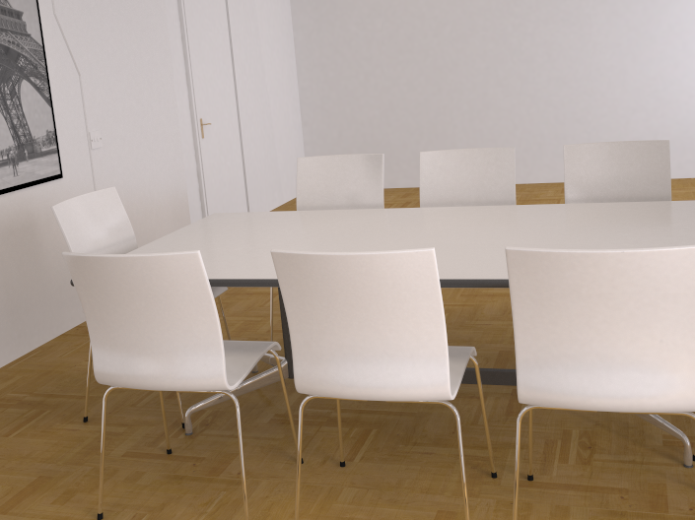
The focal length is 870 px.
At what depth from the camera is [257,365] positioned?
426 cm

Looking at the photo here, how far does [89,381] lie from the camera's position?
12.2ft

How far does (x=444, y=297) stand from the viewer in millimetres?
5098

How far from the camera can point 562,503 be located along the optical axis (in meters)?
2.83

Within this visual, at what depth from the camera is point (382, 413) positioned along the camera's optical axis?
3.61 metres

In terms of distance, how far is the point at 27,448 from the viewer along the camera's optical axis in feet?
11.7

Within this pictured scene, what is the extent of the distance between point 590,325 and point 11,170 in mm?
3370

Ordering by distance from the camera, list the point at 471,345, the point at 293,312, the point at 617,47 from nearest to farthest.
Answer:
the point at 293,312 → the point at 471,345 → the point at 617,47

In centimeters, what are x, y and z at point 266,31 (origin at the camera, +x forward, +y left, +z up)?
(828, 78, 221)

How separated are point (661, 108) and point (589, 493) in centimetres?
602

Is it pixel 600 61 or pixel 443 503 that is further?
pixel 600 61

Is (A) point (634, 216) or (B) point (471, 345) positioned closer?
(A) point (634, 216)

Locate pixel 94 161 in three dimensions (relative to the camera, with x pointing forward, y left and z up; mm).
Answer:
(5318, 1556, 608)

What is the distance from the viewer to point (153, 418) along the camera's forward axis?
12.3 ft

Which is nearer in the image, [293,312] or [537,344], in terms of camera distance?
[537,344]

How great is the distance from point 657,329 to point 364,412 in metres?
1.61

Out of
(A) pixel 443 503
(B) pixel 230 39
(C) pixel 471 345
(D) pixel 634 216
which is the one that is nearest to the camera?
(A) pixel 443 503

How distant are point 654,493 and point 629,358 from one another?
29.7 inches

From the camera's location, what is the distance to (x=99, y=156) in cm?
537

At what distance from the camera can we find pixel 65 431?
145 inches

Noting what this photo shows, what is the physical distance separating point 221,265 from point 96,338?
579mm

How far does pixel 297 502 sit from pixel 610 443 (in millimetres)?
1186

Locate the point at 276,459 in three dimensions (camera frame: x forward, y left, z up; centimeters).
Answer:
(329, 26, -73)
